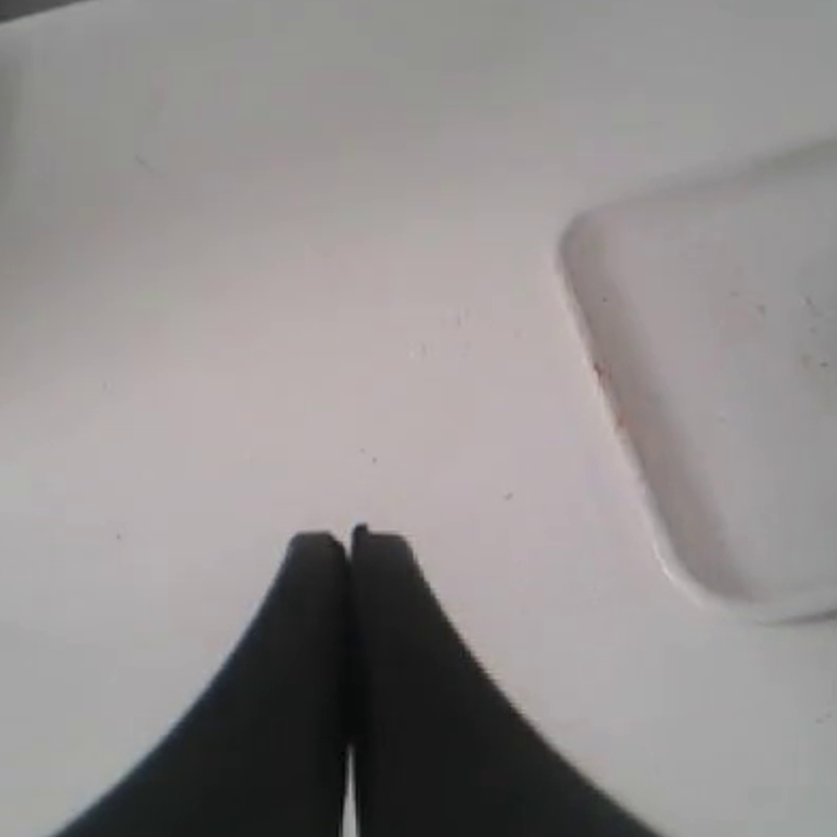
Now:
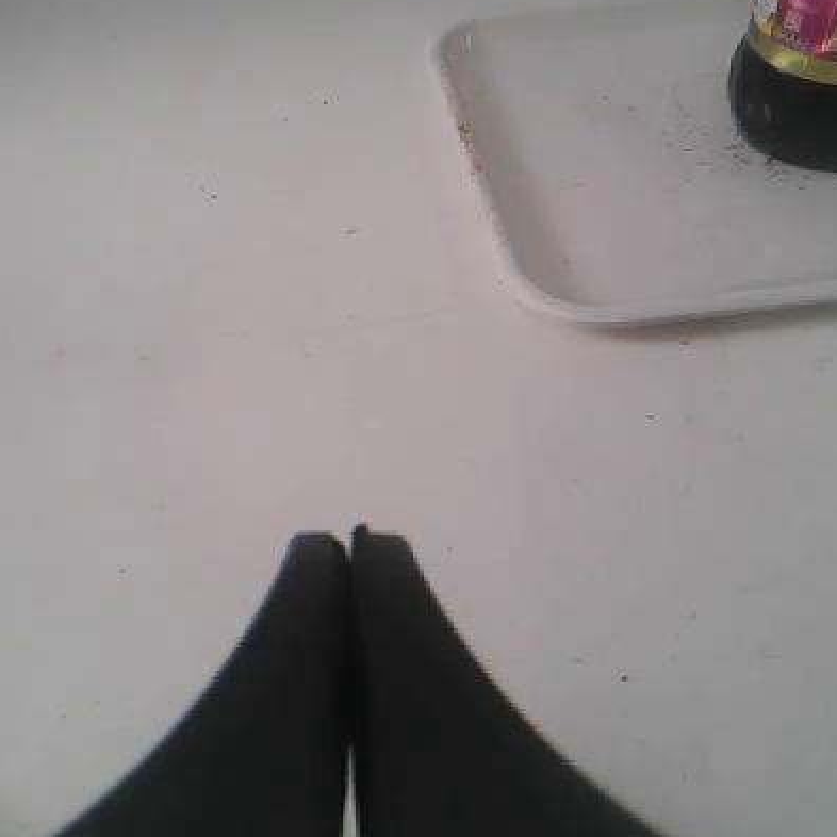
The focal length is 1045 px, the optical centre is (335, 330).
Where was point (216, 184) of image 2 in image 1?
[373, 443]
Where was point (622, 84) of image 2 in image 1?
[749, 275]
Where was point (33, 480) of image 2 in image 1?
hidden
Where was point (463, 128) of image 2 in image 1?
[599, 365]
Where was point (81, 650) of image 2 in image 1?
out of view
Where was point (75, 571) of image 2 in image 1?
out of view
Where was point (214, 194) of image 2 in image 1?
[373, 456]
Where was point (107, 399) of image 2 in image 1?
hidden
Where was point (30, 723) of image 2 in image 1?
out of view
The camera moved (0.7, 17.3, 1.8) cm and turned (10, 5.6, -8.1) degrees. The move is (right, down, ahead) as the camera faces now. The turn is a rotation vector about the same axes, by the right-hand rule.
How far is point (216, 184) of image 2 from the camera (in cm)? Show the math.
Same point in image 1: (373, 443)
Lens distortion: small
Corrected for the turn = (373, 443) rotated by (-10, -5.6, 8.1) degrees = (240, 630)
Disparity in y = 630 − 184 = 446 px
Pixels from centre = 630 − 330 = 300 px
Depth = (focal length × move down − pixels from centre × move ahead) / disparity = (1045 × 17.3 − 300 × 1.8) / 446 = (18078.5 − 540) / 446 = 17538.5 / 446 = 39.3 cm
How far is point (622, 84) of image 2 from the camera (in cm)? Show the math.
Same point in image 1: (749, 275)
Lens distortion: small
Corrected for the turn = (749, 275) rotated by (-10, -5.6, 8.1) degrees = (629, 507)
Disparity in y = 507 − 84 = 423 px
Pixels from centre = 507 − 330 = 177 px
Depth = (focal length × move down − pixels from centre × move ahead) / disparity = (1045 × 17.3 − 177 × 1.8) / 423 = (18078.5 − 318.6) / 423 = 17759.9 / 423 = 42.0 cm
